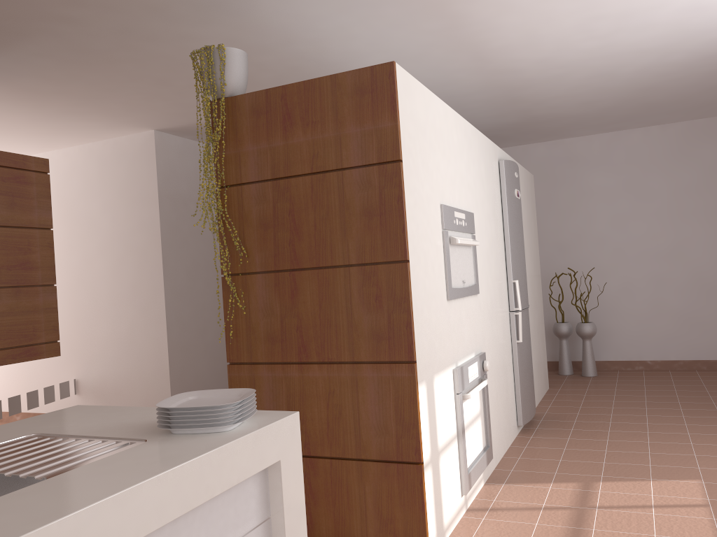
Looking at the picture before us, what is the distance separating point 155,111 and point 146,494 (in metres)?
4.01

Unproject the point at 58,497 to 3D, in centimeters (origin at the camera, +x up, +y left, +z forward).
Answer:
(-40, 52, 108)

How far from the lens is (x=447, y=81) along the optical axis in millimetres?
4402

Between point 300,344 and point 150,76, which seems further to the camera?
point 150,76

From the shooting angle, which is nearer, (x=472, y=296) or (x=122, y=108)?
(x=472, y=296)

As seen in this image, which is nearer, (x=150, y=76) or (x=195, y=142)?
(x=150, y=76)

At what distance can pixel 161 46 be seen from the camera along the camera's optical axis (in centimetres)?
343

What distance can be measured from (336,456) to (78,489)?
1.58 metres

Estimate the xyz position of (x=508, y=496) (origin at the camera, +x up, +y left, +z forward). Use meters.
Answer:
(-1.15, -0.75, 3.11)

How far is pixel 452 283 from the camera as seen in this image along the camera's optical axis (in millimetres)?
2994

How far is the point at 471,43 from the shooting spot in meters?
3.70

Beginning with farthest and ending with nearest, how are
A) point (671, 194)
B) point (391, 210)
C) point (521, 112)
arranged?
point (671, 194), point (521, 112), point (391, 210)

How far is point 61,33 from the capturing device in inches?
125

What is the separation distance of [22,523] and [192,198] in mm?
4797

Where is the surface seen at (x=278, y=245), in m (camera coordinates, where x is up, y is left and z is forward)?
(0.10, 0.35, 2.70)

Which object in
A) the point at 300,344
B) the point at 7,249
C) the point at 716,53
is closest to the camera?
the point at 300,344

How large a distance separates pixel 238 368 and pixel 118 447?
1352 millimetres

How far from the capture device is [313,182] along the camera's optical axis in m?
2.62

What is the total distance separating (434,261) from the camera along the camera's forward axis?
9.11ft

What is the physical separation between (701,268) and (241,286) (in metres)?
5.21

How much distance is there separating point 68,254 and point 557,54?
4391mm

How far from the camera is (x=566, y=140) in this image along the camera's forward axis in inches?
263

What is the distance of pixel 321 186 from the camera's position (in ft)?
8.55
